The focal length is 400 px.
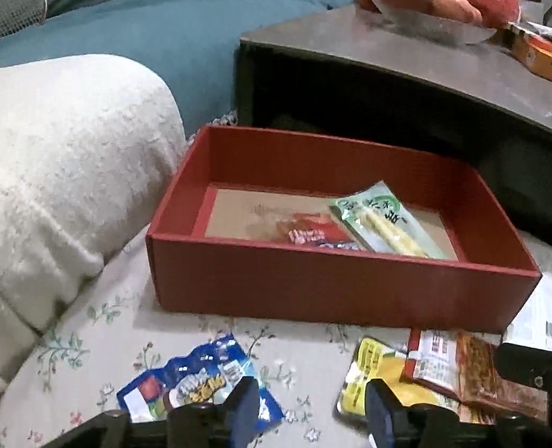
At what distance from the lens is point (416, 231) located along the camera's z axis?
0.366 meters

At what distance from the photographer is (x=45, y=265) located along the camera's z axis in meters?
0.222

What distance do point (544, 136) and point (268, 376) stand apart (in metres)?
0.349

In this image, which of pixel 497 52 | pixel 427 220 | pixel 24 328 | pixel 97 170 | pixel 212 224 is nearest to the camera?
pixel 24 328

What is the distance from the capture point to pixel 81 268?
261mm

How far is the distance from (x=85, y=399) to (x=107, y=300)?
8.6 cm

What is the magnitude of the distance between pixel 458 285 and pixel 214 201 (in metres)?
0.248

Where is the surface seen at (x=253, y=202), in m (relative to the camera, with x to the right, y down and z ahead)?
(-0.023, -0.023, 0.408)

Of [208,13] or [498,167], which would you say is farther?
[208,13]

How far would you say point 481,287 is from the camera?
0.259 m

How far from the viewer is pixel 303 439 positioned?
0.216 m

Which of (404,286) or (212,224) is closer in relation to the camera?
(404,286)

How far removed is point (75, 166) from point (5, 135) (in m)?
0.059

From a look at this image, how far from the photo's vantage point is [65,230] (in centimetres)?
24.3

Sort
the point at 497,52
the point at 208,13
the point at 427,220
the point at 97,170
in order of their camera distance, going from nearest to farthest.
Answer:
the point at 97,170, the point at 427,220, the point at 208,13, the point at 497,52

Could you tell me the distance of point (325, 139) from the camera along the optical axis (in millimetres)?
396

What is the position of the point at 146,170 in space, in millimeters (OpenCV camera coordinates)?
(-107, -47, 316)

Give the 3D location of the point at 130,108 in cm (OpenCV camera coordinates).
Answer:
(-11.5, -9.4, 29.1)

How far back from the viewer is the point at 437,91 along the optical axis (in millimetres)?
358

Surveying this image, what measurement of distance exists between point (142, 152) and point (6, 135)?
0.115m

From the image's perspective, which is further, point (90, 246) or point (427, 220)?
point (427, 220)

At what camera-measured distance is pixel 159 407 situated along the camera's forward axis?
21.3cm

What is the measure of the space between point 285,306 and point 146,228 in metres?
0.151
